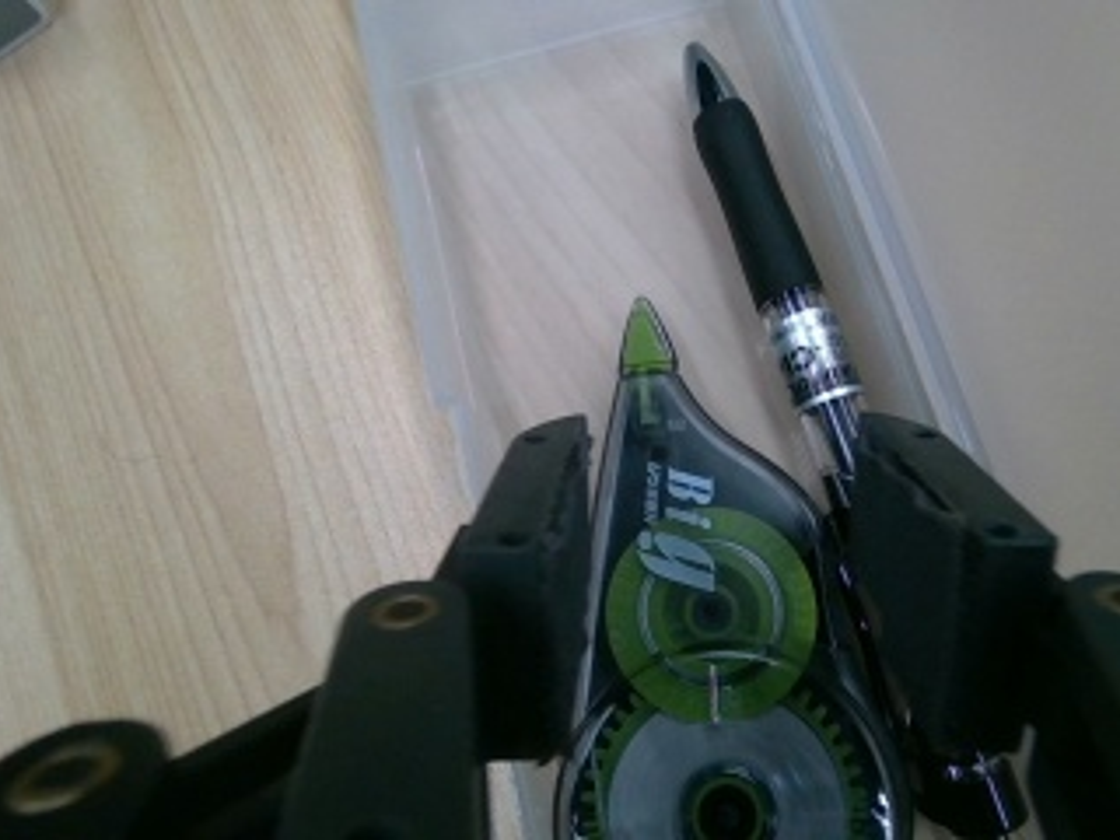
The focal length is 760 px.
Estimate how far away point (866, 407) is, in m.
0.123
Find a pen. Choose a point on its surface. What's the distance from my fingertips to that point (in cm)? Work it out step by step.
Where the fingertips would meet: at (720, 464), depth ≈ 11.2 cm
Pen: at (803, 323), depth ≈ 12.4 cm
Ahead = object depth − fingertip depth = 12.4 − 11.2 = 1.2 cm
Right of the fingertips ≈ 1.4 cm
Down from the fingertips ≈ -2.2 cm
Straight-line distance = √(ahead² + right² + down²) = √(1.2² + 1.4² + (-2.2)²) = 2.9 cm
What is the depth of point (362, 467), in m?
0.135
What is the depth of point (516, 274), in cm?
14.2
